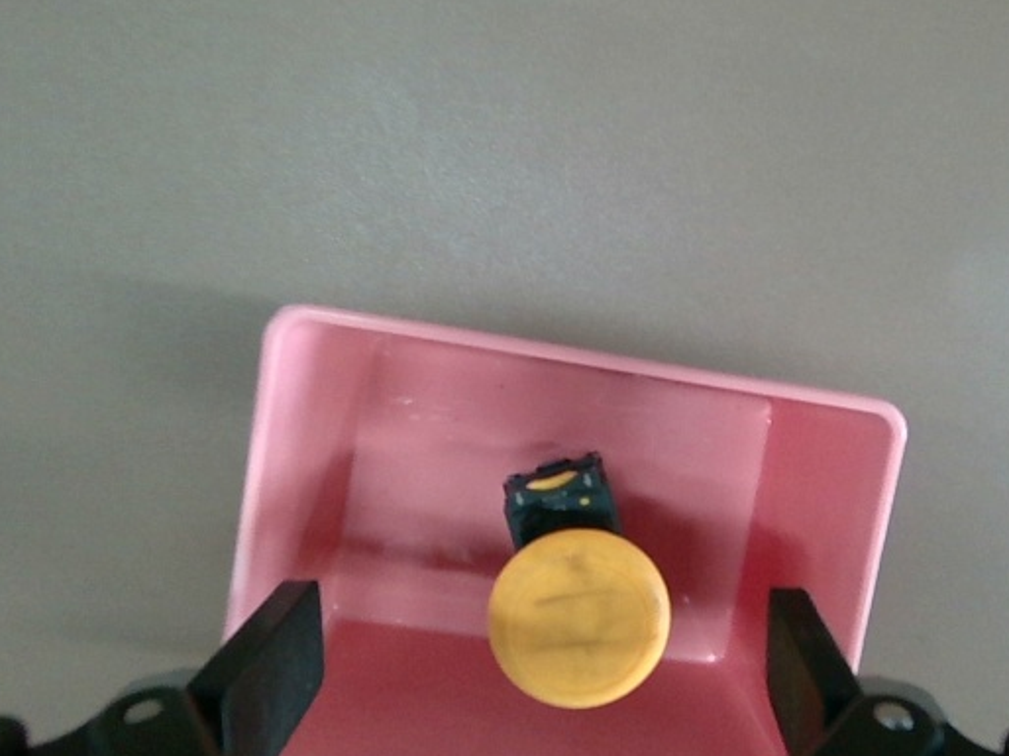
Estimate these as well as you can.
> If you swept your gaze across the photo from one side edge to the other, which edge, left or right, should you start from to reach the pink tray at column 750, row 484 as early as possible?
right
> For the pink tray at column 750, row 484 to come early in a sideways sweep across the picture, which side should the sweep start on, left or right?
right
